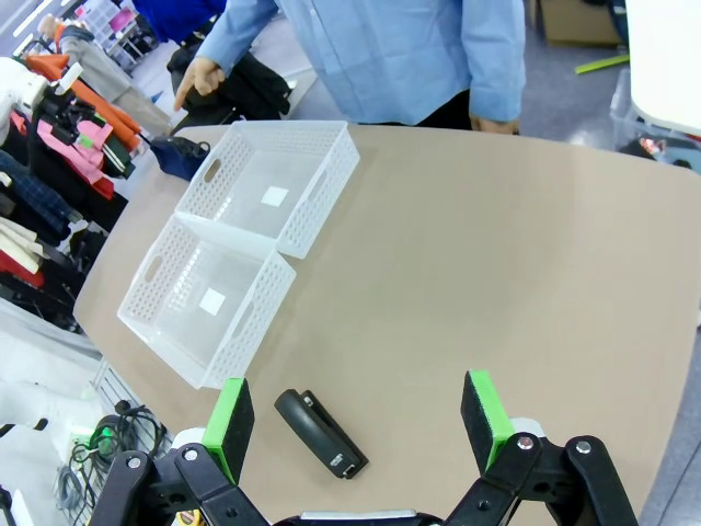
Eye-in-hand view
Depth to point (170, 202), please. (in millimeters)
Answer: approximately 841 mm
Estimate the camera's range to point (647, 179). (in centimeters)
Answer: approximately 38.7 cm
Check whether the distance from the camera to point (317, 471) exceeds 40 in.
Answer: no
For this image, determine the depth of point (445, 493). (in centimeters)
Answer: approximately 35.3 cm
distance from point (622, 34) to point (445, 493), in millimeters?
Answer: approximately 2113 mm
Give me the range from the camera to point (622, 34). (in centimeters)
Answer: approximately 136.5 cm
